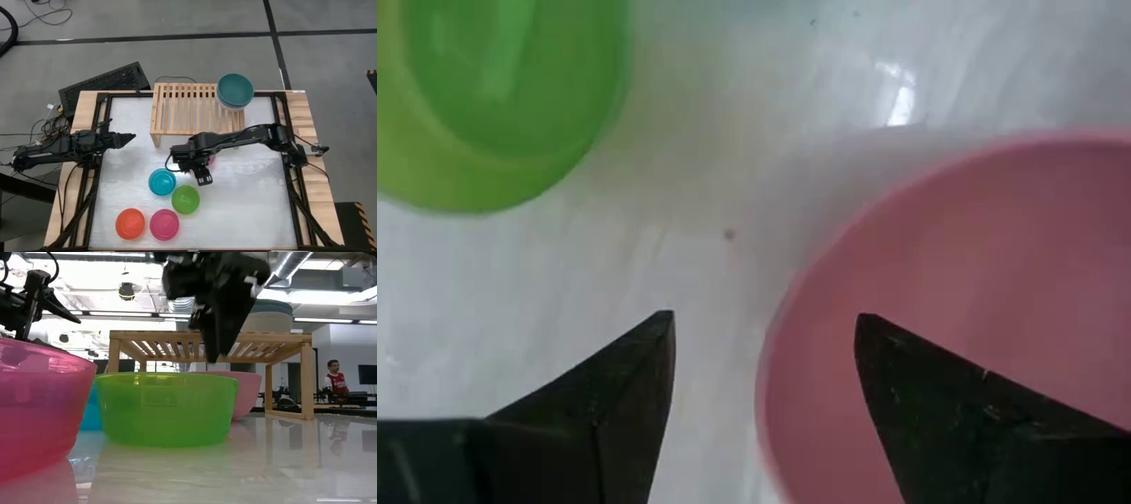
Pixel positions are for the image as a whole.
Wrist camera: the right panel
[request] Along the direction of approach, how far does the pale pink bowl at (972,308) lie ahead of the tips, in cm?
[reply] 7.4 cm in the pointing direction.
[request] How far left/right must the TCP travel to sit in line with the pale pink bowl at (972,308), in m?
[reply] 0.093 m right to line up with the pale pink bowl at (972,308).
